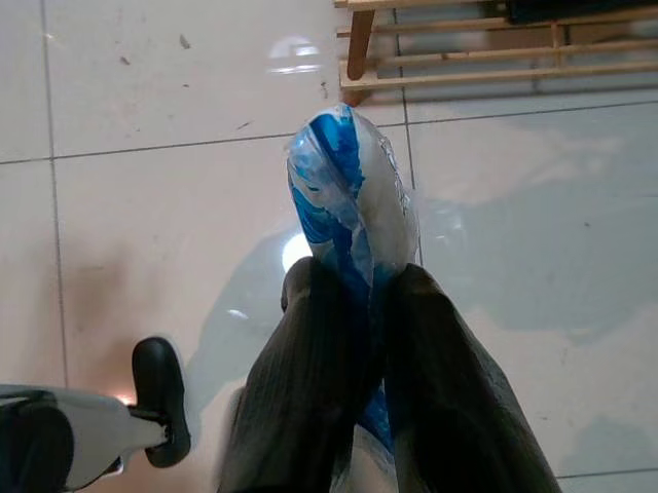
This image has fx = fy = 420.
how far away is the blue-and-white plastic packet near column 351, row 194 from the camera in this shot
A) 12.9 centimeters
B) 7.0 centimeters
B
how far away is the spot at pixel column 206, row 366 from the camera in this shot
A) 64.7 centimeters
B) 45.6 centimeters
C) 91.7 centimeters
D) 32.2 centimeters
A
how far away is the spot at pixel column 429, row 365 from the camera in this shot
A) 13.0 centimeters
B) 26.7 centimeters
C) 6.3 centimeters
C
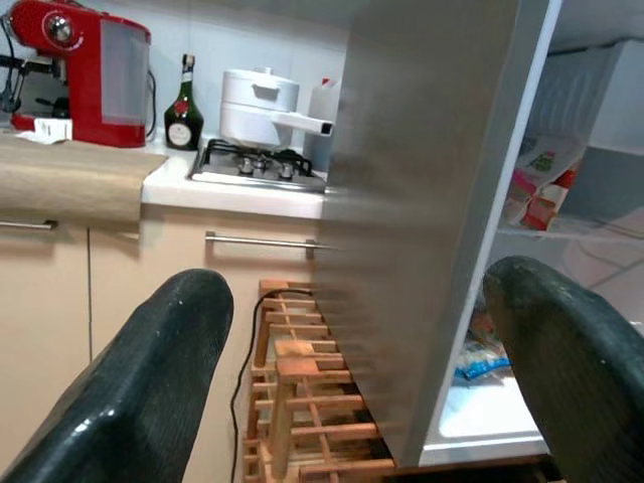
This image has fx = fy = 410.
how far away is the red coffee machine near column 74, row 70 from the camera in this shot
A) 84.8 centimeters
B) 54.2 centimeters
A
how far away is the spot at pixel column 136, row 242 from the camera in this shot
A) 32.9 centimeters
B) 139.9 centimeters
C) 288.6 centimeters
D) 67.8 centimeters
D
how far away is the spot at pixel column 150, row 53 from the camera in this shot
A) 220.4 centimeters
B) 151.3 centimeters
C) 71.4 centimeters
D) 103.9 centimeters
D
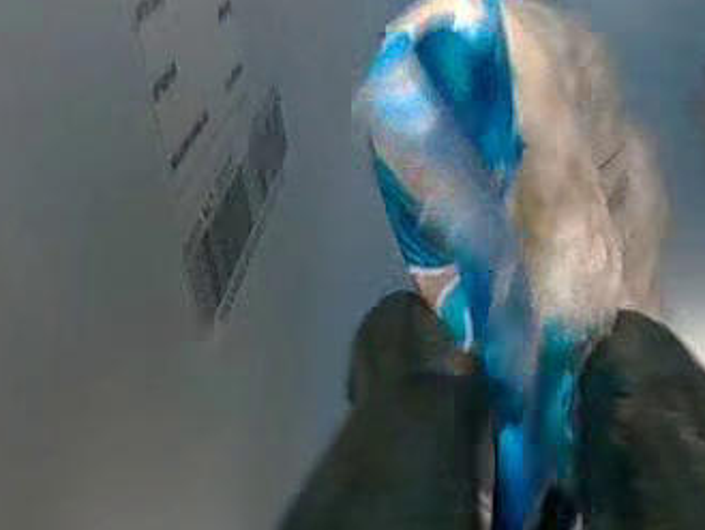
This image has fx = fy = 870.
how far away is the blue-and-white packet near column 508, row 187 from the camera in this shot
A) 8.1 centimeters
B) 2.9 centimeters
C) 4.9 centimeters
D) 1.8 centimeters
A
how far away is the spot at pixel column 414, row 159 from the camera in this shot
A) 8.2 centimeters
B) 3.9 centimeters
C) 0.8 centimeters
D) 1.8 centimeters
A
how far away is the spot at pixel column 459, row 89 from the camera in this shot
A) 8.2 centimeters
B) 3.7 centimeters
A
